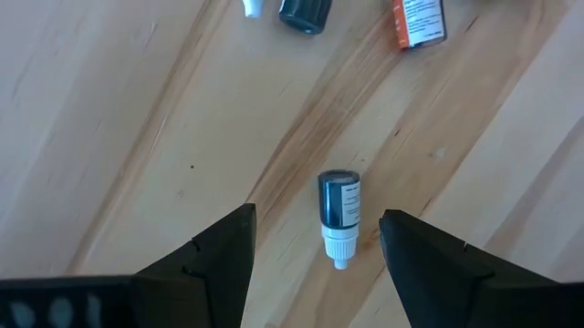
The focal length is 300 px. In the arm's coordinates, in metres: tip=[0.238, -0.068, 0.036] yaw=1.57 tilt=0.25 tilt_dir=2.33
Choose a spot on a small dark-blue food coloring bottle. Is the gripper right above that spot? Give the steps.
Small dark-blue food coloring bottle: pixel (339, 211)
Spot straight below the gripper: (302, 193)
Gap right in the picture ≈ 0.014 m
Gap up in the picture ≈ -0.005 m
Picture right, in the arm's axes = (cos(yaw), sin(yaw)) = (cos(1.57), sin(1.57)) = (0.001, 1.000)
Picture up, in the arm's axes = (-sin(yaw), cos(yaw)) = (-1.000, 0.001)
Move = gap right * picture right + gap up * picture up = 0.014 * (0.001, 1.000) + (-0.005) * (-1.000, 0.001) = (0.005, 0.014) m
New position = tip + move = (0.238, -0.068) + (0.005, 0.014) = (0.243, -0.054) m
Length of the move = sqrt(0.005^2 + 0.014^2) = 0.015 m
Lined up (within 0.02 m)? 0.015 < 0.02, so yes
